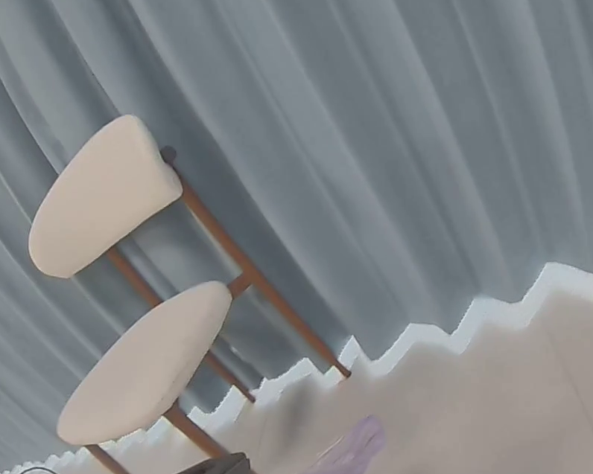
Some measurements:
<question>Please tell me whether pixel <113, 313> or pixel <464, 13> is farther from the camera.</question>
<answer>Pixel <113, 313>.</answer>
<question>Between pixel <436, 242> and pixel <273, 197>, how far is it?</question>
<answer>About 36.4 centimeters.</answer>
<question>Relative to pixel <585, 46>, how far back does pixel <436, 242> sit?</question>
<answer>About 27.1 centimeters.</answer>
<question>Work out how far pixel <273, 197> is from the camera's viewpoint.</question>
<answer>About 81.2 centimeters.</answer>
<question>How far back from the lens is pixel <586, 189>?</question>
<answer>About 62.7 centimeters.</answer>
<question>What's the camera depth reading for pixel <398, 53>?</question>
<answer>About 63.0 centimeters.</answer>
